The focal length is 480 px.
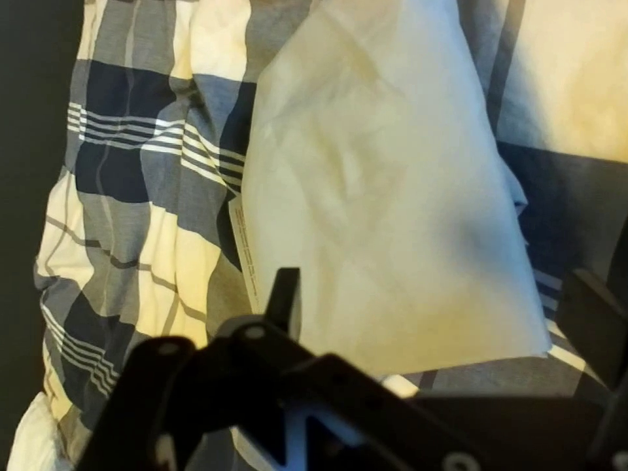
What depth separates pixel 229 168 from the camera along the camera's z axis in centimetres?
40.9

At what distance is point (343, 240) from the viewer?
25.1 cm

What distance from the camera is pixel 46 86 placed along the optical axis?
165.4 cm

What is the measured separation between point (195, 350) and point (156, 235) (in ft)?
1.46

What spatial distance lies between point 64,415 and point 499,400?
0.77 meters

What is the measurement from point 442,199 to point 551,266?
73 millimetres

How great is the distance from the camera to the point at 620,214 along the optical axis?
0.21 meters

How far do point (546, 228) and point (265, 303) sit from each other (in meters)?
0.16

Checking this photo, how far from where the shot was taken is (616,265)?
206mm

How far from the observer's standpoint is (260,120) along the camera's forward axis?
31.5 centimetres

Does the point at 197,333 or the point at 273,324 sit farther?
the point at 197,333

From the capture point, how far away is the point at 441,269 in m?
0.21

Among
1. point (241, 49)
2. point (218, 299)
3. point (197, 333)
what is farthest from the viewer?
point (197, 333)

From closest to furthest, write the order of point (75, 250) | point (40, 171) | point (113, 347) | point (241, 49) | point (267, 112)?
1. point (267, 112)
2. point (241, 49)
3. point (113, 347)
4. point (75, 250)
5. point (40, 171)

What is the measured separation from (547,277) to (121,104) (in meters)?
0.50

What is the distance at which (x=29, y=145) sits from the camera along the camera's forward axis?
1685 millimetres

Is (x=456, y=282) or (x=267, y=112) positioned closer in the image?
(x=456, y=282)

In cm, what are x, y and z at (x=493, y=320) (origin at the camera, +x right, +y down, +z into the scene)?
(7.6, 3.6, 19.8)

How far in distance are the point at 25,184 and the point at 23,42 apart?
18.31 inches

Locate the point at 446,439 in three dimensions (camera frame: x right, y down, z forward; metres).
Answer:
(0.020, 0.031, 0.073)

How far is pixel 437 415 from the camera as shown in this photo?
87 mm

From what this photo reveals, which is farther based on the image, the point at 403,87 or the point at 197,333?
the point at 197,333

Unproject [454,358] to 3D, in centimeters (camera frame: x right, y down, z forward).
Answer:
(6.2, 5.5, 21.0)
